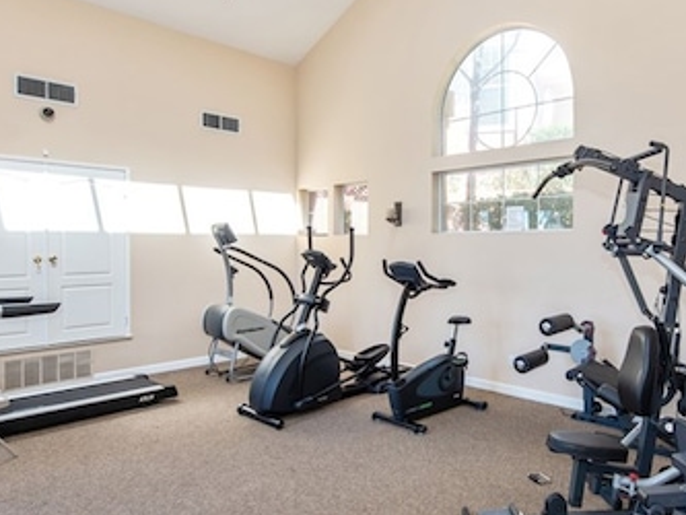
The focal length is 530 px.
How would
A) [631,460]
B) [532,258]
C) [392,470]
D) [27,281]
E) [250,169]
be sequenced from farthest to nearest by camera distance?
[250,169] → [27,281] → [532,258] → [392,470] → [631,460]

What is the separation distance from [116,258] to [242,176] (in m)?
1.74

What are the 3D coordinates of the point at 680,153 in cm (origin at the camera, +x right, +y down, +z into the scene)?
(254, -78, 354)

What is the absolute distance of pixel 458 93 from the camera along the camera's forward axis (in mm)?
5350

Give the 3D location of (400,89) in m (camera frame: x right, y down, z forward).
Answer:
(0.69, -1.88, 5.82)

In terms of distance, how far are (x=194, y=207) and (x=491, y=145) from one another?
357 centimetres

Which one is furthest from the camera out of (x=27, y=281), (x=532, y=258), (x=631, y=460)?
(x=27, y=281)

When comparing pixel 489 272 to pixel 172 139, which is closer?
pixel 489 272

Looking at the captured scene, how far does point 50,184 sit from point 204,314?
198 centimetres

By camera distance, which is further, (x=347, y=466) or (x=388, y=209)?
(x=388, y=209)

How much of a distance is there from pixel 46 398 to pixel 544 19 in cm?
548

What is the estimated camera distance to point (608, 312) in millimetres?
3994

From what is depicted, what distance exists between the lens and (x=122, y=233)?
6168 millimetres

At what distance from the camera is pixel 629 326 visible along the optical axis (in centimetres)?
386

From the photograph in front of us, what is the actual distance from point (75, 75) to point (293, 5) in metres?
2.39

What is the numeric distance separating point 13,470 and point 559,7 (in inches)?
210

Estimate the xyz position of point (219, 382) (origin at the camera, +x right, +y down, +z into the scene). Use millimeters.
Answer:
(-1220, 1309, 5911)

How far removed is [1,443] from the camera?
4.21 meters

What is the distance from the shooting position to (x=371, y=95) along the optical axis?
619 cm

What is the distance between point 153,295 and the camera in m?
6.38

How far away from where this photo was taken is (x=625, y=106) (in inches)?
152

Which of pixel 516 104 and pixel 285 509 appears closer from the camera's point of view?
pixel 285 509

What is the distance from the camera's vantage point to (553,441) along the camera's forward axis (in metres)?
2.58
